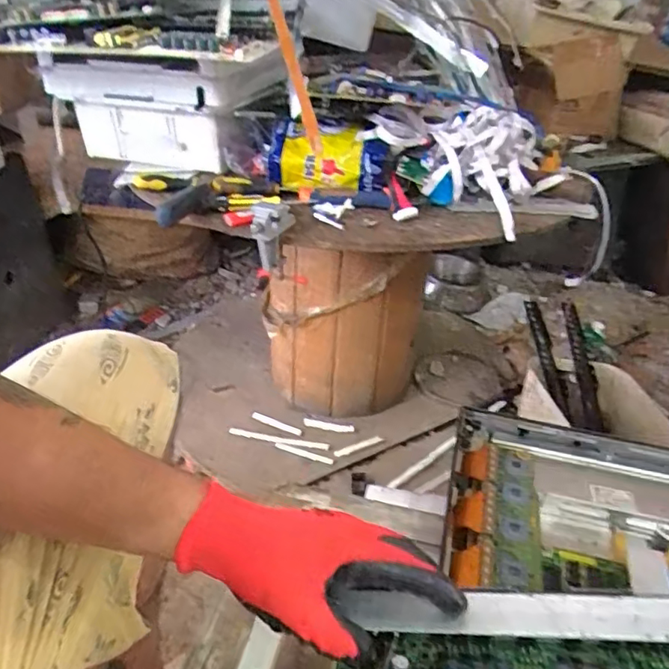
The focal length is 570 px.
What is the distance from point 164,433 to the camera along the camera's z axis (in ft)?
1.574

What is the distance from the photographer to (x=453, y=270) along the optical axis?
1587 millimetres

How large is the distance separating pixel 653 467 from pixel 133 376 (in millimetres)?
530

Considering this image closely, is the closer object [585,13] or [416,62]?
[416,62]

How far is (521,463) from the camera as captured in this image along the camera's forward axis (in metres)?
0.579

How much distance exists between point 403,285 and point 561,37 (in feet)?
3.162

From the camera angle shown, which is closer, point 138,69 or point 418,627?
point 418,627

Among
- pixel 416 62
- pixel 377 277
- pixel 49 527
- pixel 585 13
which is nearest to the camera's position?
pixel 49 527

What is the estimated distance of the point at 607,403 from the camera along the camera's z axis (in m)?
1.066

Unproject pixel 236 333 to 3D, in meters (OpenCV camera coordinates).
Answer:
(-0.222, -0.003, 1.293)

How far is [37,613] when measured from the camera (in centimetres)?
37.6

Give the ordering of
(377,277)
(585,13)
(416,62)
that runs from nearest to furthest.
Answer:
(377,277), (416,62), (585,13)

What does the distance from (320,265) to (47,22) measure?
18.82 inches

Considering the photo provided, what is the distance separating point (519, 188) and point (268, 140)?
1.113 feet

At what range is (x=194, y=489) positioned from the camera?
386 millimetres

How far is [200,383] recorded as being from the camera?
1176mm

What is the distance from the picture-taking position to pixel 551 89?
1561 millimetres

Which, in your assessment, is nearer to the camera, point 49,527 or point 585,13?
point 49,527

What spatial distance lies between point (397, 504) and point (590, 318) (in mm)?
1110

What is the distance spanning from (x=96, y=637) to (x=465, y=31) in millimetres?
1005

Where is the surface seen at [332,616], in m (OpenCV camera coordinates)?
(-0.001, 0.182, 0.368)

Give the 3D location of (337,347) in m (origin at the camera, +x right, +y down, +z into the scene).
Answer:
(0.005, 0.023, 1.010)

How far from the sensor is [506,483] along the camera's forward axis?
55.9cm
